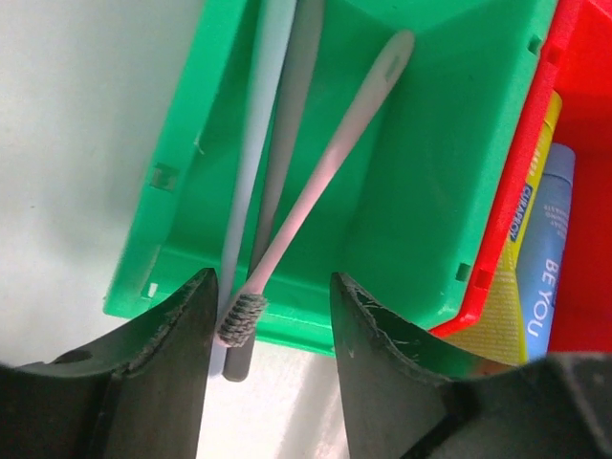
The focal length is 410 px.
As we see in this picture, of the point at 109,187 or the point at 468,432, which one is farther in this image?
the point at 109,187

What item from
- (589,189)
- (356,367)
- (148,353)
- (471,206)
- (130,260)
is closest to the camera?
(148,353)

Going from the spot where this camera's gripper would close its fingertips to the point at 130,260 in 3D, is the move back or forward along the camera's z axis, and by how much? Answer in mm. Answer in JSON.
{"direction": "back", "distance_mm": 28}

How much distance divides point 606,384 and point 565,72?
228 mm

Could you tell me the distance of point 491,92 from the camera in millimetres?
162

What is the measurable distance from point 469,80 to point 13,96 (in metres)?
0.187

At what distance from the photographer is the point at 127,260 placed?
0.121 metres

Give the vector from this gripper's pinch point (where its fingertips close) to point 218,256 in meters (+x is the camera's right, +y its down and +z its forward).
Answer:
(-0.030, -0.006, 0.048)

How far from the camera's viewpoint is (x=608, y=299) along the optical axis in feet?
0.726

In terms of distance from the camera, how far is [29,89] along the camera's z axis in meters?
0.159

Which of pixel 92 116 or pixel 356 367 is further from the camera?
pixel 92 116

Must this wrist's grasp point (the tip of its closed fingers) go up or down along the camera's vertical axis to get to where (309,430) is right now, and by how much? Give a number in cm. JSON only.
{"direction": "down", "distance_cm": 9.5}

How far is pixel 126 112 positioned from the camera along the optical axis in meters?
0.175

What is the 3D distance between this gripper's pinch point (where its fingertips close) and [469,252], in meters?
0.075

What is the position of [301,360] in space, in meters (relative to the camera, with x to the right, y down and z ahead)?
(-0.003, 0.072, 0.226)

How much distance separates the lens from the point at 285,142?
0.516 feet

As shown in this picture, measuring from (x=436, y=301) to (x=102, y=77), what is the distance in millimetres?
165

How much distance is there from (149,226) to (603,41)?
0.666ft

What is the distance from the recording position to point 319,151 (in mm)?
213

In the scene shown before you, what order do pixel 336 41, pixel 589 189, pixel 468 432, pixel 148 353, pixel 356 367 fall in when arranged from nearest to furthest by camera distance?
1. pixel 468 432
2. pixel 148 353
3. pixel 356 367
4. pixel 336 41
5. pixel 589 189

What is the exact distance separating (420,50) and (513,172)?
9.0cm

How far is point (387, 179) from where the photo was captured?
0.206 metres

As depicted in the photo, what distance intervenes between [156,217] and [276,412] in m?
0.155

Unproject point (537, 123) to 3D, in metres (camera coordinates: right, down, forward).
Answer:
(0.089, -0.041, 0.164)

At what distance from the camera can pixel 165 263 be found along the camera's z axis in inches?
6.63

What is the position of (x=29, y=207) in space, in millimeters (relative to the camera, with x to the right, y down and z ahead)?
(-116, -9, 164)

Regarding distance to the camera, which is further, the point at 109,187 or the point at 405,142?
the point at 405,142
